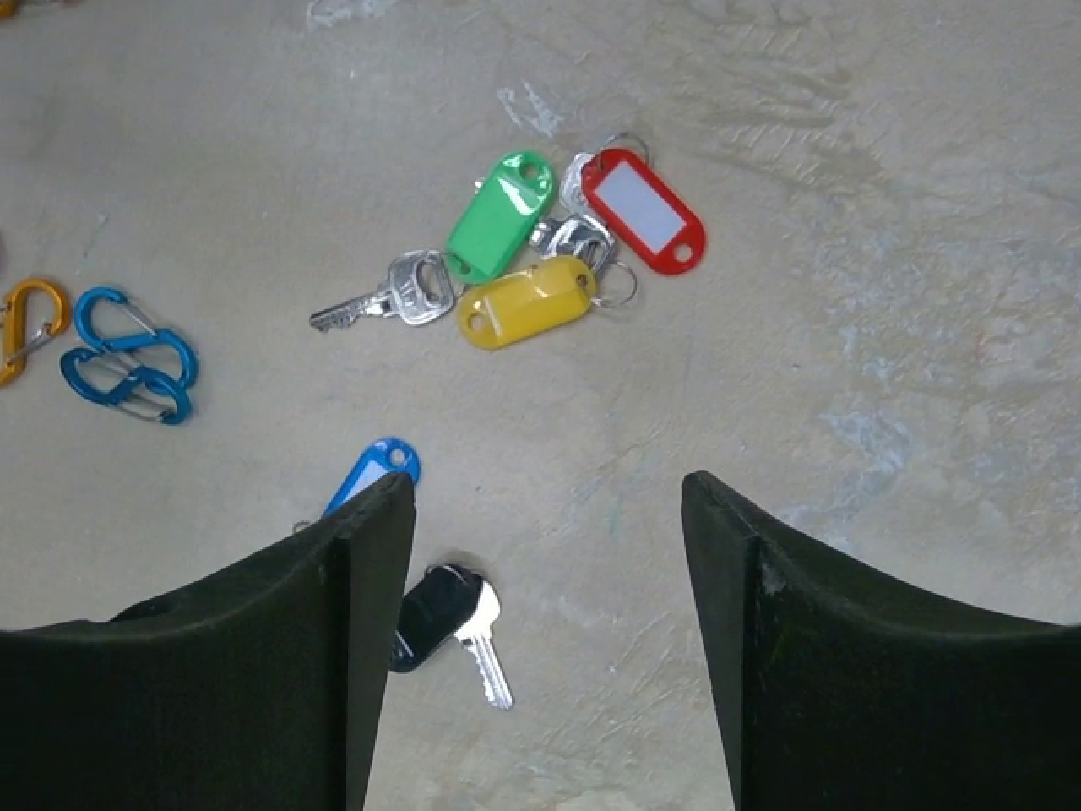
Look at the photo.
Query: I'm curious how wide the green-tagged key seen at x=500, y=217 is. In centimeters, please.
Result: ~2.3 cm.
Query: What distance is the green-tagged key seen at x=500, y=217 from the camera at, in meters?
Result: ~0.223 m.
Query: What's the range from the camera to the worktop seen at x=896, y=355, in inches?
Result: ~8.6 in.
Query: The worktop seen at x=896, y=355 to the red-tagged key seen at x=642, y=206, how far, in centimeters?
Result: ~9.8 cm.
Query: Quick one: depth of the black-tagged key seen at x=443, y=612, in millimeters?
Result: ~234 mm.
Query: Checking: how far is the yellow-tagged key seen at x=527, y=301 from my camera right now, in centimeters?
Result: ~22.5 cm.
